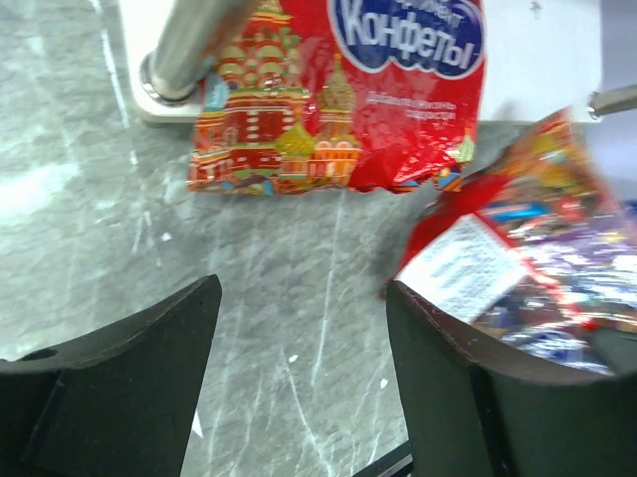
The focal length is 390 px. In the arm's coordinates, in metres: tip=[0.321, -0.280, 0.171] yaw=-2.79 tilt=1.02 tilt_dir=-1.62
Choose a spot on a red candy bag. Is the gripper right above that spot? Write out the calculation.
Red candy bag: at (334, 93)
Where the gripper would land: (195, 267)
Offset right in the image ~ 0.045 m
Offset up in the image ~ 0.101 m
Image right, in the arm's axes = (cos(yaw), sin(yaw)) = (cos(-2.79), sin(-2.79)) = (-0.939, -0.344)
Image up, in the arm's axes = (-sin(yaw), cos(yaw)) = (0.344, -0.939)
Move = offset right * image right + offset up * image up = 0.045 * (-0.939, -0.344) + 0.101 * (0.344, -0.939) = (-0.008, -0.110) m
New position = tip + move = (0.321, -0.280) + (-0.008, -0.110) = (0.313, -0.390) m
Length of the move = sqrt((-0.008)**2 + (-0.110)**2) = 0.110 m
Lined up (within 0.02 m)? 0.110 >= 0.02, so no
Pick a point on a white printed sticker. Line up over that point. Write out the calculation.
White printed sticker: at (468, 268)
Where the gripper would land: (195, 267)
Offset right in the image ~ 0.169 m
Offset up in the image ~ 0.001 m
Image right, in the arm's axes = (cos(yaw), sin(yaw)) = (cos(-2.79), sin(-2.79)) = (-0.939, -0.344)
Image up, in the arm's axes = (-sin(yaw), cos(yaw)) = (0.344, -0.939)
Move = offset right * image right + offset up * image up = 0.169 * (-0.939, -0.344) + 0.001 * (0.344, -0.939) = (-0.158, -0.059) m
New position = tip + move = (0.321, -0.280) + (-0.158, -0.059) = (0.163, -0.339) m
Length of the move = sqrt((-0.158)**2 + (-0.059)**2) = 0.169 m
Lined up to begin with (within 0.02 m)? 0.169 >= 0.02, so no
